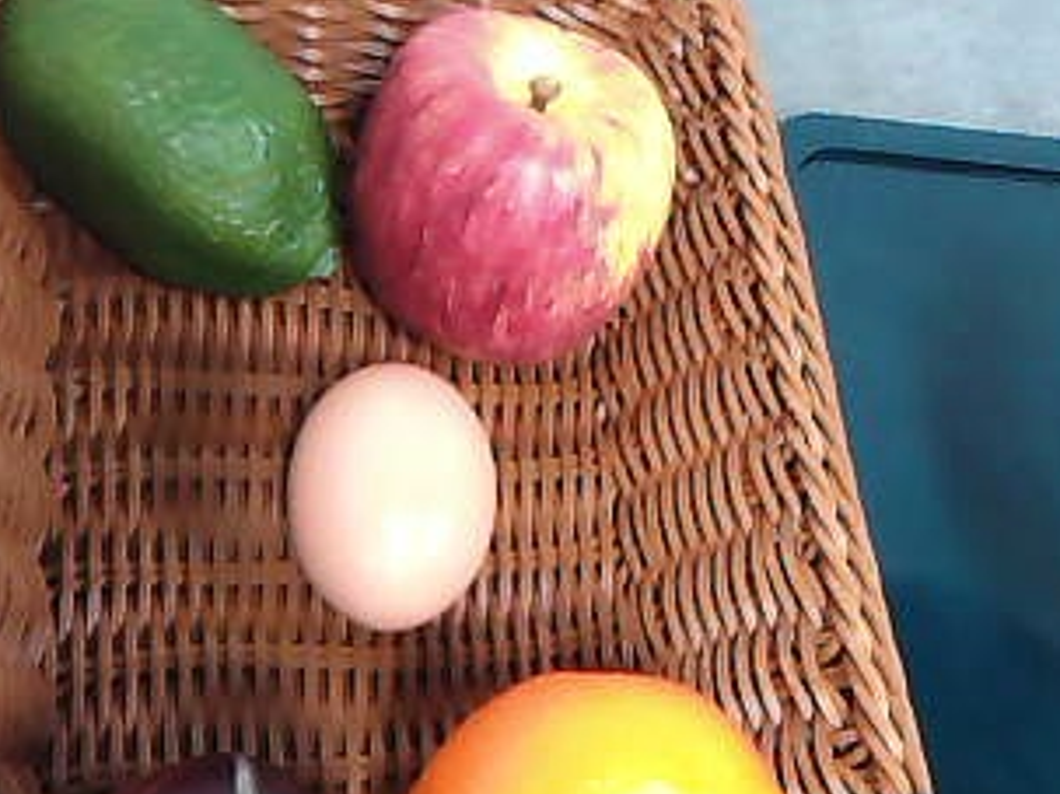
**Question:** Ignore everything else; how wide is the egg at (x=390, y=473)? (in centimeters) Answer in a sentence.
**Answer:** The egg at (x=390, y=473) is roughly 4.3 centimetres across.

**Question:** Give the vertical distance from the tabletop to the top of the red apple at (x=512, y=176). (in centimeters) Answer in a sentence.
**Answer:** The top of the red apple at (x=512, y=176) is 8.3 centimetres above the tabletop.

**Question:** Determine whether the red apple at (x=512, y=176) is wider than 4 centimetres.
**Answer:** yes

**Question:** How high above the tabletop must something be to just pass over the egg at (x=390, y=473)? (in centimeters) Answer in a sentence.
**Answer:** The top of the egg at (x=390, y=473) is 5.0 centimetres above the tabletop.

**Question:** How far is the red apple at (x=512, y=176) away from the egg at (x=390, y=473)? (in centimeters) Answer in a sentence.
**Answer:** The 3D distance between the red apple at (x=512, y=176) and the egg at (x=390, y=473) comes to 6.6 centimetres.

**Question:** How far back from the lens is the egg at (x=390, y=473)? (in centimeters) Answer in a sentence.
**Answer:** Measured from the camera, the egg at (x=390, y=473) is 32.3 centimetres away.

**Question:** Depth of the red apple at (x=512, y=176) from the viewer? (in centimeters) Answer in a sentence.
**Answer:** The red apple at (x=512, y=176) sits 32.7 centimetres from the camera.

